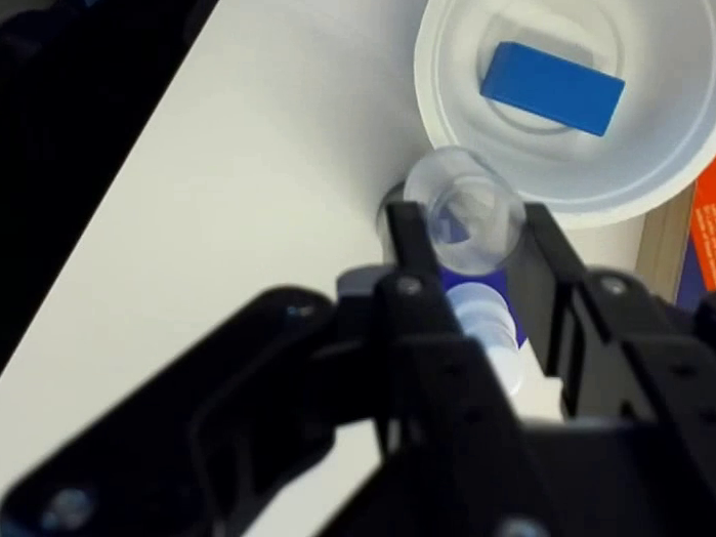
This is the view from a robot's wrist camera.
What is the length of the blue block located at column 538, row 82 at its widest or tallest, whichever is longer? 6.4 cm
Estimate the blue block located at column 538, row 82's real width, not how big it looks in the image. 2.9 cm
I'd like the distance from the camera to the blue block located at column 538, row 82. 37.2 cm
